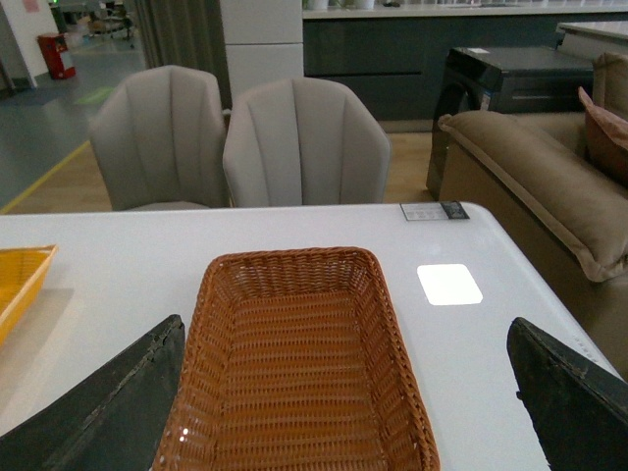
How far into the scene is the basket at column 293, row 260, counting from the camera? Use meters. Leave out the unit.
0.577
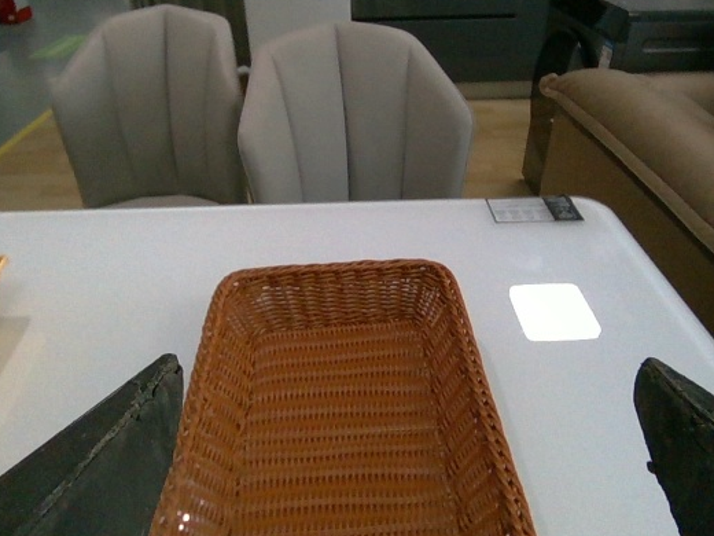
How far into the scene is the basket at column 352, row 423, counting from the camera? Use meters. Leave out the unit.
0.486
